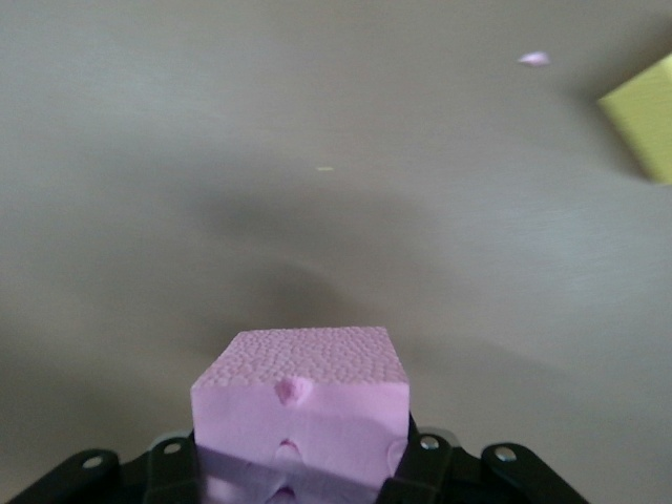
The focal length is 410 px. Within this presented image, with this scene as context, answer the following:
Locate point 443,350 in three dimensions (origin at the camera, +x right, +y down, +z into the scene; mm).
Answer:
(66, 61, 255)

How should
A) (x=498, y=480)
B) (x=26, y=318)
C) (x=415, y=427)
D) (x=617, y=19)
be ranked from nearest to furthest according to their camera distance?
(x=498, y=480) < (x=415, y=427) < (x=617, y=19) < (x=26, y=318)

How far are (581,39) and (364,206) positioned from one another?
154 millimetres

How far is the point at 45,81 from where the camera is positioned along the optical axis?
28.3cm

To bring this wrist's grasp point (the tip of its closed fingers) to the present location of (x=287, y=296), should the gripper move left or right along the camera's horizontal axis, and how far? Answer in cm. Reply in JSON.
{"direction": "left", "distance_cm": 2.3}

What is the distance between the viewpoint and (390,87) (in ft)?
0.807

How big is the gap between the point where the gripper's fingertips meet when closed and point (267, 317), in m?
0.116

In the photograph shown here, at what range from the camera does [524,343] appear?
247 mm

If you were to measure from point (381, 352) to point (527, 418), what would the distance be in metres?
0.167

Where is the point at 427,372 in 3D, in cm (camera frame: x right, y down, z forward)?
(5.7, 7.6, 25.8)

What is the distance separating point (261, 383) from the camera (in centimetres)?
11.1

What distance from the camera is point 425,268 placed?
9.95 inches

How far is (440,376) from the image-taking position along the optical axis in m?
0.257

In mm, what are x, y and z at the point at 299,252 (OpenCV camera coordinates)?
(-25, -1, 265)

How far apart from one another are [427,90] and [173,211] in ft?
0.599

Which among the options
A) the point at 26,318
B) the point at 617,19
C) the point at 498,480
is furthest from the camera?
the point at 26,318

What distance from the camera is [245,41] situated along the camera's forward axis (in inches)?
10.14

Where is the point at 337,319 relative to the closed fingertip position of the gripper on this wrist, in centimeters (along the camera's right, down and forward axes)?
(1.0, -1.7, 10.1)

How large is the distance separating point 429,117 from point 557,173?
81 mm

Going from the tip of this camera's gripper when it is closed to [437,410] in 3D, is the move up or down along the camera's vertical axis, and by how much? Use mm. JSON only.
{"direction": "down", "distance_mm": 41}

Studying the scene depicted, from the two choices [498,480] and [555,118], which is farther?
[555,118]

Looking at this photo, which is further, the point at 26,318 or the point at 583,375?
the point at 26,318

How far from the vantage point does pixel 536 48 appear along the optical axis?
0.758ft

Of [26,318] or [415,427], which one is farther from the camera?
[26,318]

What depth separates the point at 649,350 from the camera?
236 mm

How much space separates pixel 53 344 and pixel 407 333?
0.261 metres

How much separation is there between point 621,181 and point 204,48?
0.877 feet
